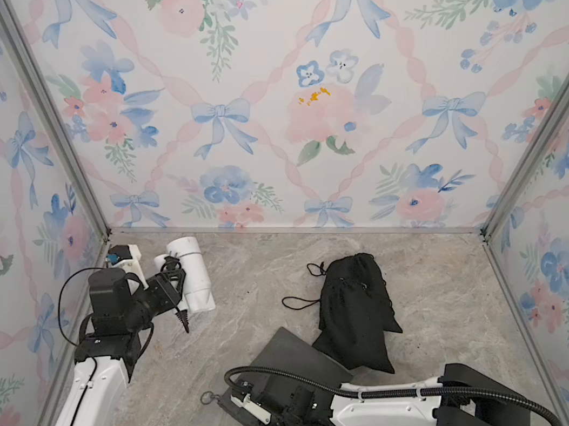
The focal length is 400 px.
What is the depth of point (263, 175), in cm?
111.9
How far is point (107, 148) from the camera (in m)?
1.04
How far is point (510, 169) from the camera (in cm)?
109.4
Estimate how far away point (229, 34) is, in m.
0.85
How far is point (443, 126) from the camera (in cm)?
100.3
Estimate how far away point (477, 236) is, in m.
1.25
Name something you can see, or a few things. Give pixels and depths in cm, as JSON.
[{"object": "plain black drawstring pouch", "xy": [367, 274], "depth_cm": 102.6}]
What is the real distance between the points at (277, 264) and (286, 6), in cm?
61.6
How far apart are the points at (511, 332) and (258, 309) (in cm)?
64.3
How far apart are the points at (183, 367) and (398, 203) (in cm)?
76.1
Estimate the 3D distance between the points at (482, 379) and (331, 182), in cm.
74.2
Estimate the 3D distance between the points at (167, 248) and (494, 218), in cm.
95.8
